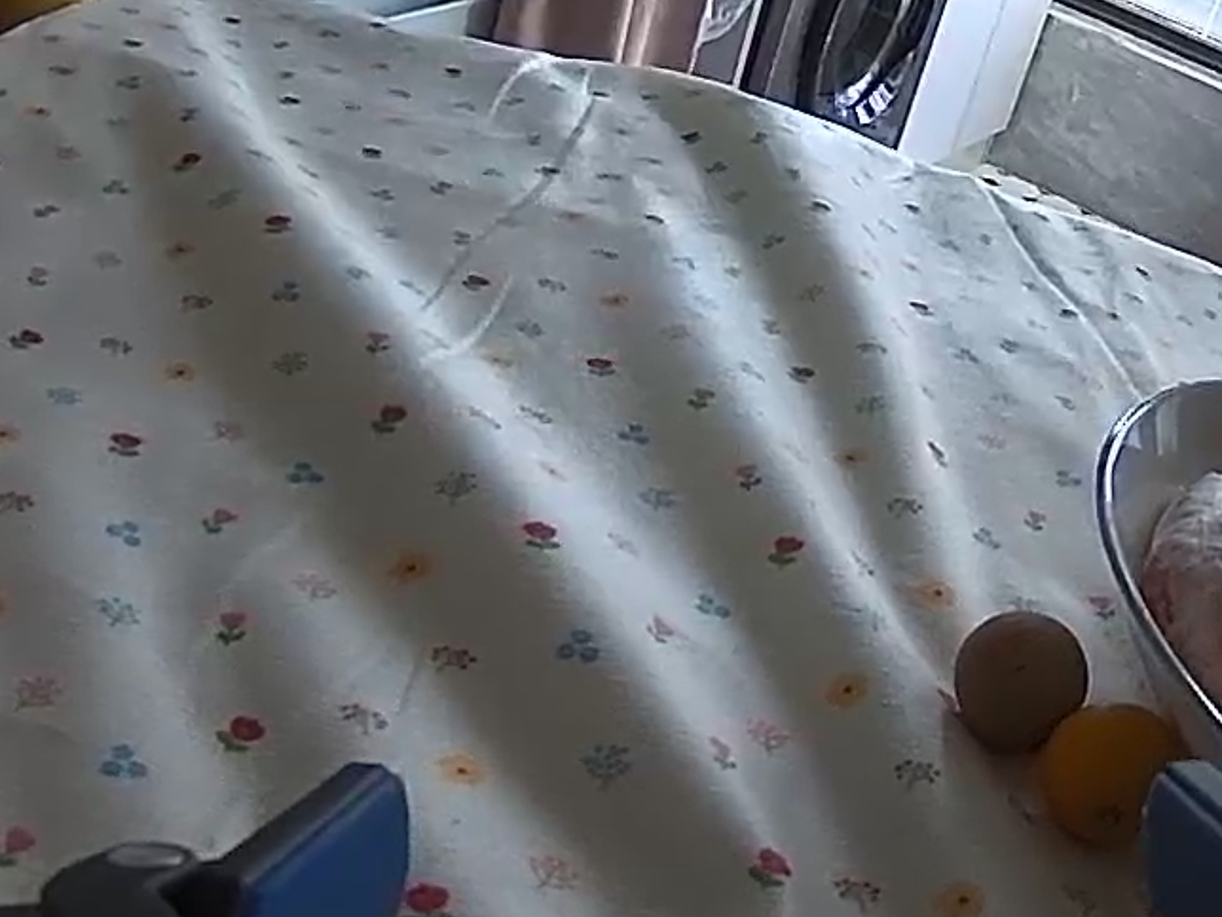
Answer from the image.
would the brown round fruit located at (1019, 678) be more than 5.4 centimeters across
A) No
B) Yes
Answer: A) No
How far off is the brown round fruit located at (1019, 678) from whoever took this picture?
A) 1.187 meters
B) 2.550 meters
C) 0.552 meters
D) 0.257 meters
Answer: D) 0.257 meters
